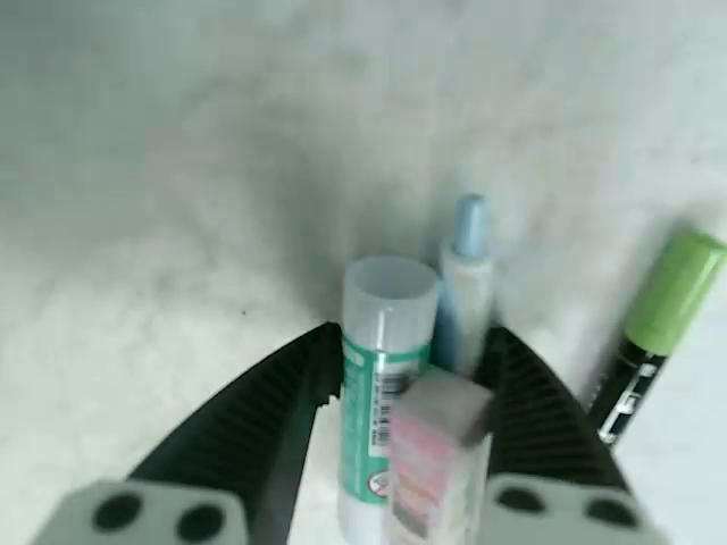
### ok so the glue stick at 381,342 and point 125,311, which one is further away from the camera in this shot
point 125,311

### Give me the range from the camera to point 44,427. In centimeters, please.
15.7

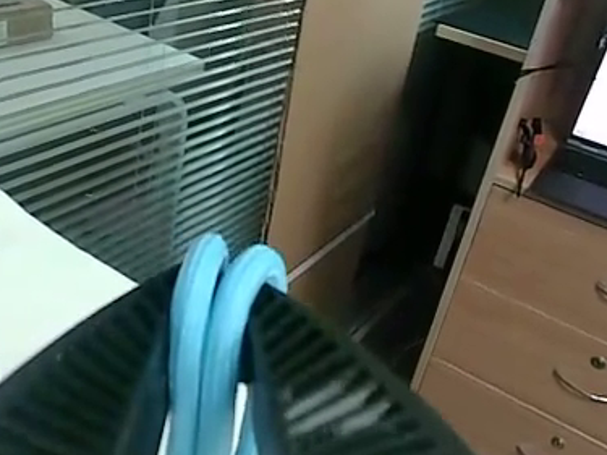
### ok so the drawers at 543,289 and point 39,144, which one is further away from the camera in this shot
drawers at 543,289

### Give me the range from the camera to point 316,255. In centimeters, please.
170.4

